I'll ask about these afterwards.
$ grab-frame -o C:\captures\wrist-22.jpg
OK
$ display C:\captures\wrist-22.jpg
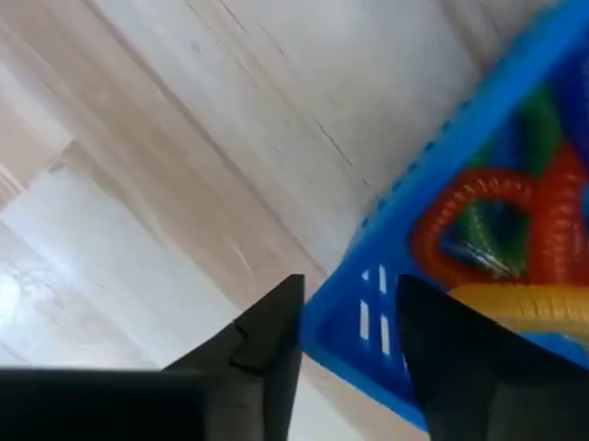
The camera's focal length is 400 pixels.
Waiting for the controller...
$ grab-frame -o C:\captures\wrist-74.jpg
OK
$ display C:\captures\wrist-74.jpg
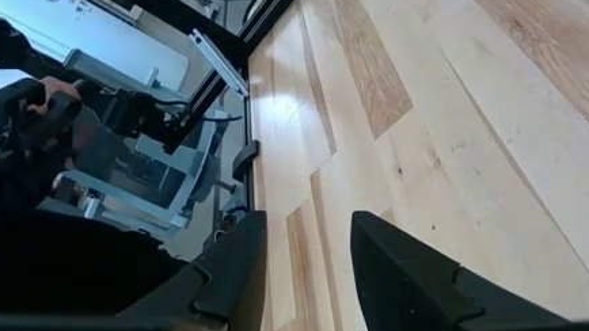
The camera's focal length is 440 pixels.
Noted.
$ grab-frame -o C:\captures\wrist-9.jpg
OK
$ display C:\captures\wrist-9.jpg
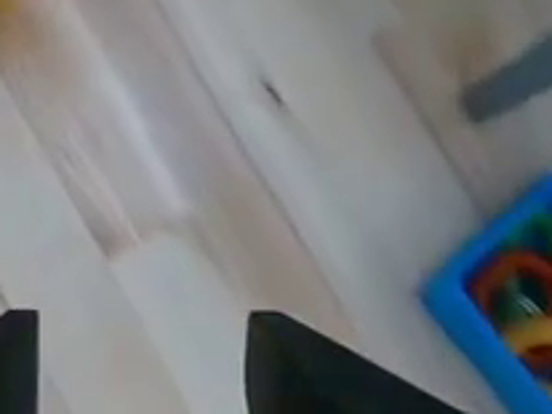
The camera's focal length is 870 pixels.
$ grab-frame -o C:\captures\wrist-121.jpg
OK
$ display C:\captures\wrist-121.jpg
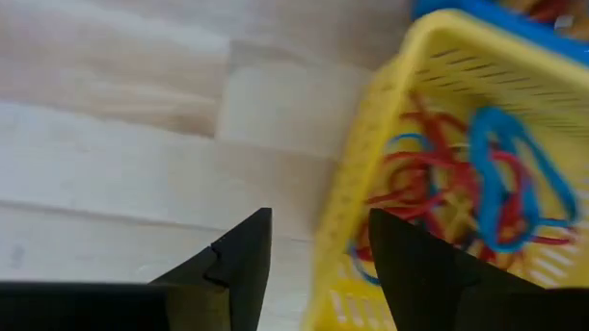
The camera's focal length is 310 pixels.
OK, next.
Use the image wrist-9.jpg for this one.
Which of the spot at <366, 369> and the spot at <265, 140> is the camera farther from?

spot at <265, 140>

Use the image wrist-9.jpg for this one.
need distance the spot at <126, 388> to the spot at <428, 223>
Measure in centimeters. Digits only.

15.3

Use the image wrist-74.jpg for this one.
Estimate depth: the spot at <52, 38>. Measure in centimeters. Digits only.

332.9

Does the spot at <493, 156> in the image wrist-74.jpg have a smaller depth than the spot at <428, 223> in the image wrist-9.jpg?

yes

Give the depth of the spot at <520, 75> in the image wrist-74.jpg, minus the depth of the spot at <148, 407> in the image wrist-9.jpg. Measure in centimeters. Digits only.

-5.2

